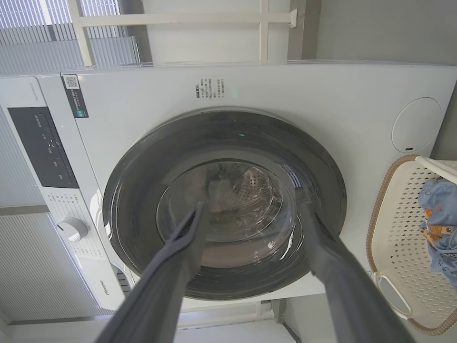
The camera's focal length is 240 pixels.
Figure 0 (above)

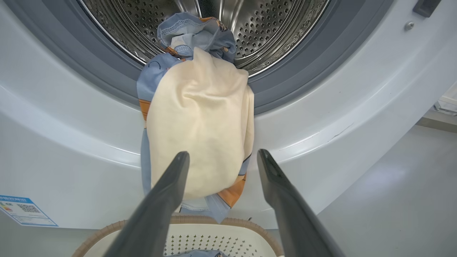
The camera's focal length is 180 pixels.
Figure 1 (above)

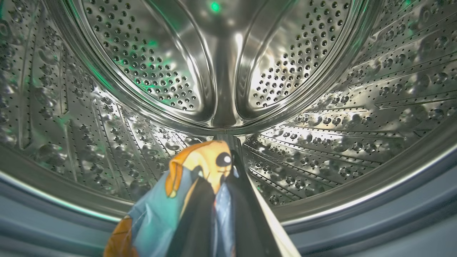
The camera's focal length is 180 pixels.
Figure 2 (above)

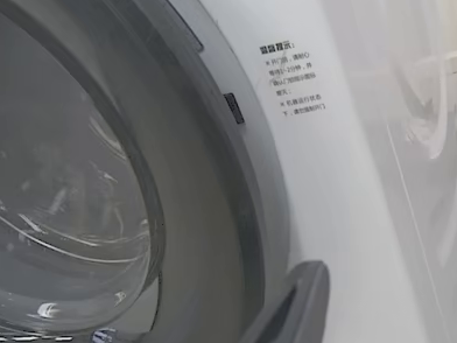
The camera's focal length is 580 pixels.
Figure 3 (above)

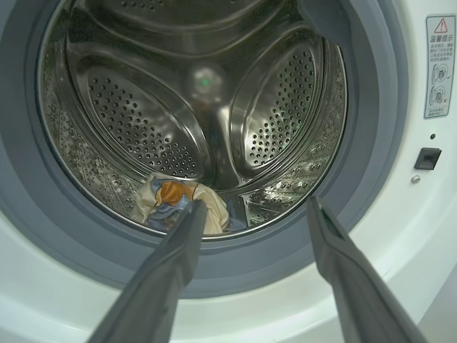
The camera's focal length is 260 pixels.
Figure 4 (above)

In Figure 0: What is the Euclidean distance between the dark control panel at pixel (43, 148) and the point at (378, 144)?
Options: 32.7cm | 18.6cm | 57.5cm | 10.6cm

57.5cm

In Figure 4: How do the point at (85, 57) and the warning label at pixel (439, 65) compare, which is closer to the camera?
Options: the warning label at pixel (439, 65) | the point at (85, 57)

the warning label at pixel (439, 65)

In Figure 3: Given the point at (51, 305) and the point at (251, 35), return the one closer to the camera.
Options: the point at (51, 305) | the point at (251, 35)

the point at (251, 35)

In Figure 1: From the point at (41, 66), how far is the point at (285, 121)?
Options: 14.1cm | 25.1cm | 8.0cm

25.1cm

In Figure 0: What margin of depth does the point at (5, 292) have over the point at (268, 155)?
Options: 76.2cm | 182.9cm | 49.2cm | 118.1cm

118.1cm

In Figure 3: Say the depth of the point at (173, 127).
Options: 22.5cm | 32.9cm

32.9cm

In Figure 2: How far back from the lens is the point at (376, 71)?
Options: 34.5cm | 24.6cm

24.6cm

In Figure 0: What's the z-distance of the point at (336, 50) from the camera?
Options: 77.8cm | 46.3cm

77.8cm

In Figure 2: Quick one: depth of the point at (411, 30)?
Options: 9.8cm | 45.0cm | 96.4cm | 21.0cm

21.0cm

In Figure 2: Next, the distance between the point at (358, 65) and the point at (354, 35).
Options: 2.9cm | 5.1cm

5.1cm

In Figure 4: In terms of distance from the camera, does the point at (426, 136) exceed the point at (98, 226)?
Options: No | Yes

No

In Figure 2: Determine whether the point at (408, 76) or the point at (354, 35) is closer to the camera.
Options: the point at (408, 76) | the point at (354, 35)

the point at (408, 76)

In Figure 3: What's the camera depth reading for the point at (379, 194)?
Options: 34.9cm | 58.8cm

34.9cm

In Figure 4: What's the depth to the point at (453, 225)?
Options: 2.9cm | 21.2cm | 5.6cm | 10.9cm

21.2cm

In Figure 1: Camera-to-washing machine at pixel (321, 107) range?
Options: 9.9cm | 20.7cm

20.7cm

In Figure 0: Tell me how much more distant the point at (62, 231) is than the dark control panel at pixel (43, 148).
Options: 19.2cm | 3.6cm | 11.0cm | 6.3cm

6.3cm

